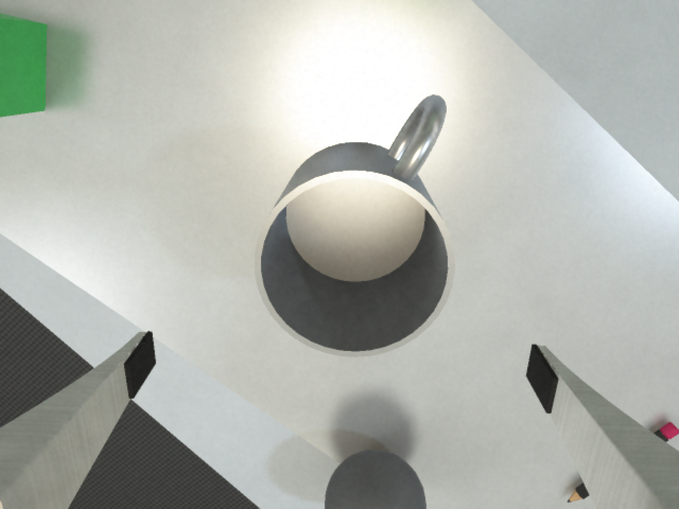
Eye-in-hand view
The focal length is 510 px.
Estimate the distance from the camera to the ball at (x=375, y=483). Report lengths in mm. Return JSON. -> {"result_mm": 311}
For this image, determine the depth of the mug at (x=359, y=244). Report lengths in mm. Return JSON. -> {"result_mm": 302}
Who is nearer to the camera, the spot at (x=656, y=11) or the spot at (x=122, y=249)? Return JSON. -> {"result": "spot at (x=656, y=11)"}
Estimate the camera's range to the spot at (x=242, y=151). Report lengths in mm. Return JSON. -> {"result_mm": 289}
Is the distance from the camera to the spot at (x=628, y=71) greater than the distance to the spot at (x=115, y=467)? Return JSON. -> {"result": false}
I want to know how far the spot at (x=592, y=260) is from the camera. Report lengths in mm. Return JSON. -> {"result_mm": 304}
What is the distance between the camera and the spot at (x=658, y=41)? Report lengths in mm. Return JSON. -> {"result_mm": 262}
